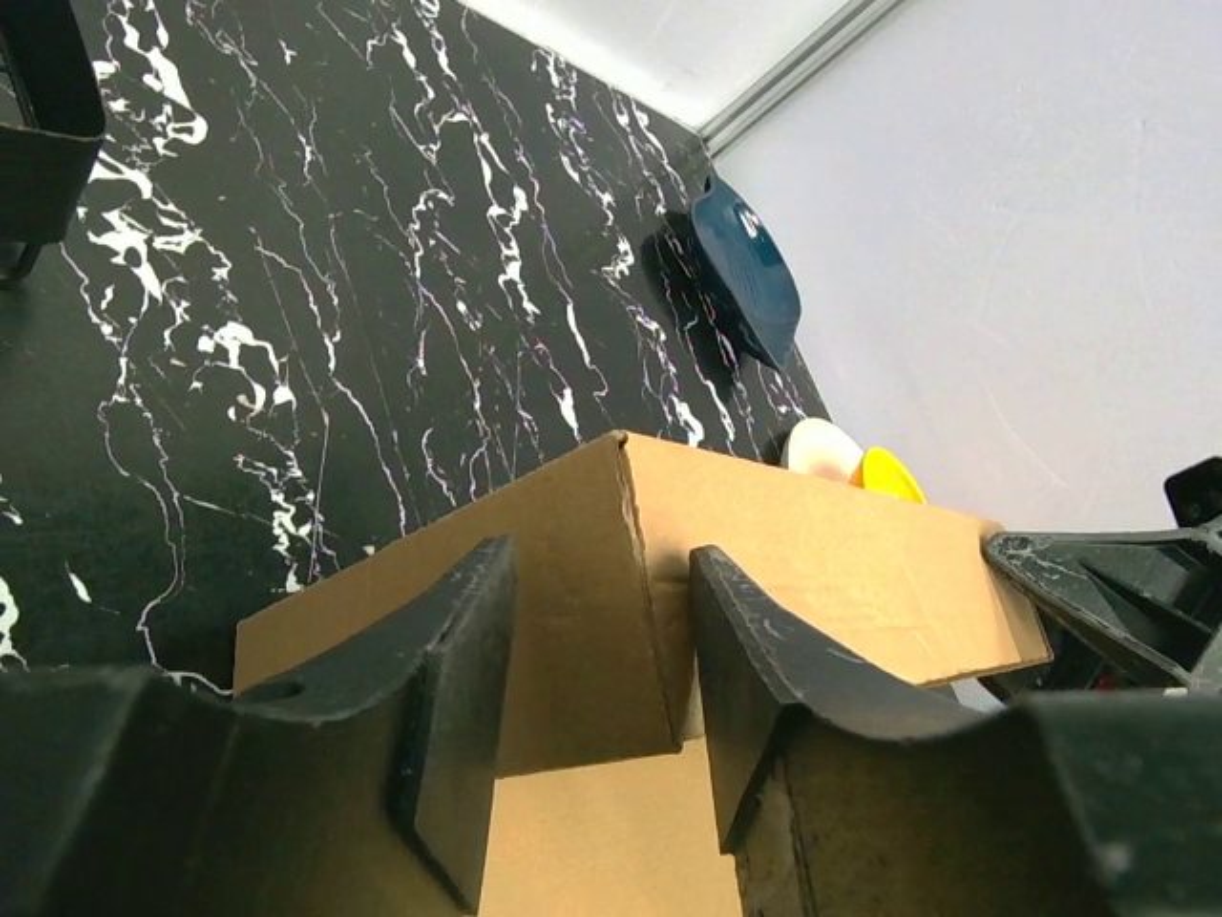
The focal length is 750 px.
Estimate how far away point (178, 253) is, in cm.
30.0
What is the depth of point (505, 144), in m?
0.516
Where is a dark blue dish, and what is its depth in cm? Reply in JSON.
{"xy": [739, 249], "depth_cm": 70.0}
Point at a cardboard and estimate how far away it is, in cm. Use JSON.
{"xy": [888, 574], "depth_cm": 22.1}
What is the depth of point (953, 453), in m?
0.731
